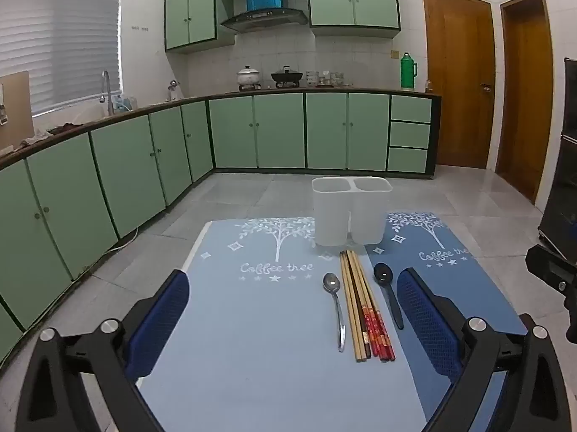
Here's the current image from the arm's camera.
Prompt: Right or left? Which way must the black spoon at column 382, row 271 be moved for it to appear horizontally centred in the photo?
Response: Left.

Prompt: Toward the white utensil holder at column 359, row 200 in the image: is the steel spoon at column 331, row 283 moved up or down?
Response: Up.

Prompt: Does the white utensil holder at column 359, row 200 span more than 68 mm in width?
Response: Yes.

Prompt: Which way does the white container at column 333, row 196 have to go in the picture to reach the steel spoon at column 331, row 283? Up or down?
Response: Down.

Prompt: Hey, can you tell me if the white container at column 333, row 196 is narrower than 200 mm?
Response: Yes.

